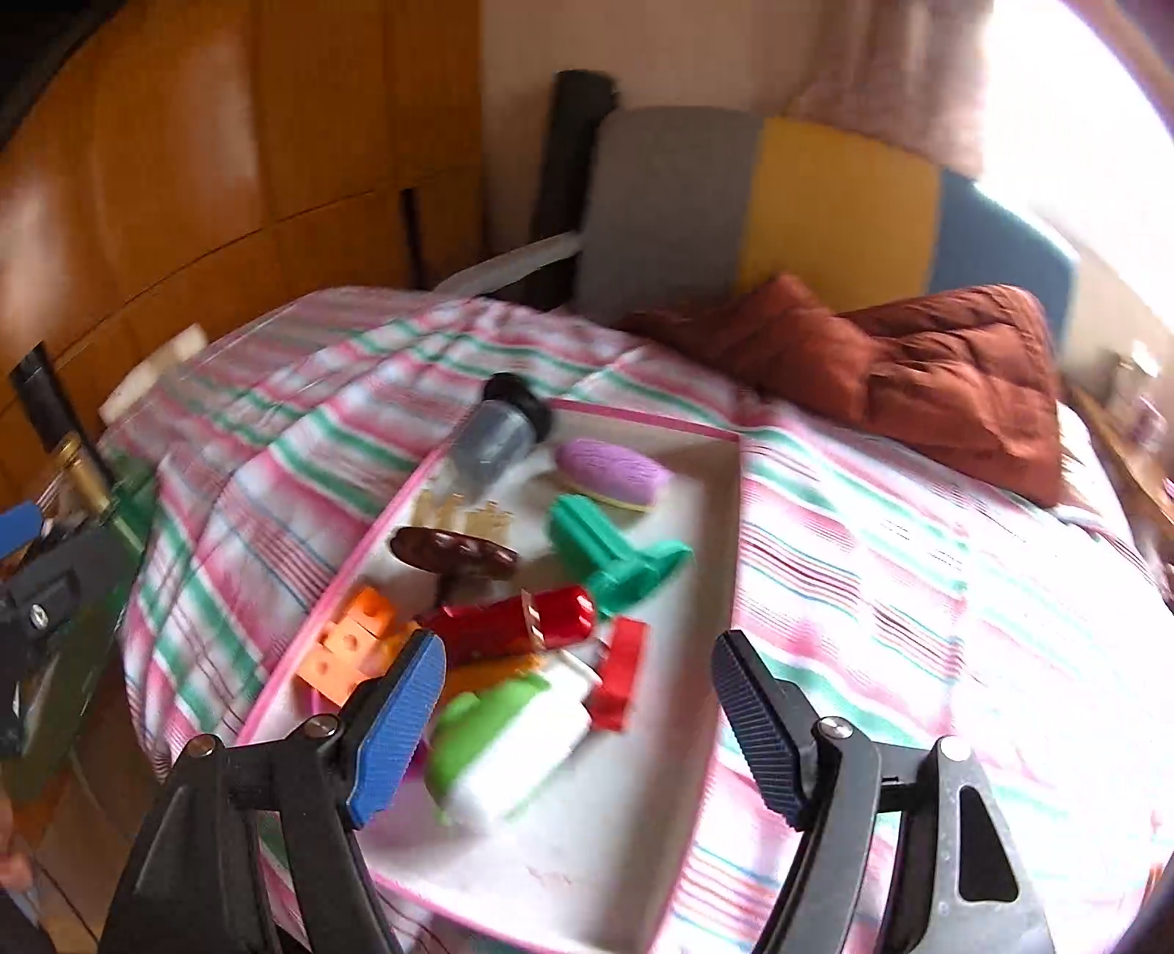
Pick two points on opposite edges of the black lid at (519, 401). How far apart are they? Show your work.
Physical size ≈ 5.4 cm
Edges: (489, 378), (552, 427)
Apparent size = sqrt((552 - 489)^2 + (427 - 378)^2) = 80 px
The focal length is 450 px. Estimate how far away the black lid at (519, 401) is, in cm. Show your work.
Distance = focal length * physical size / apparent size = 450 * 5.4 / 80 = 30.4 cm
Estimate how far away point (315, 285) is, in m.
0.844
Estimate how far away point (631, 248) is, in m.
0.879
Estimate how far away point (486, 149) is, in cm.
109.4
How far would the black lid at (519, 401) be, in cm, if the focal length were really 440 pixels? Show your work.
Distance = focal length * physical size / apparent size = 440 * 5.4 / 80 = 29.7 cm
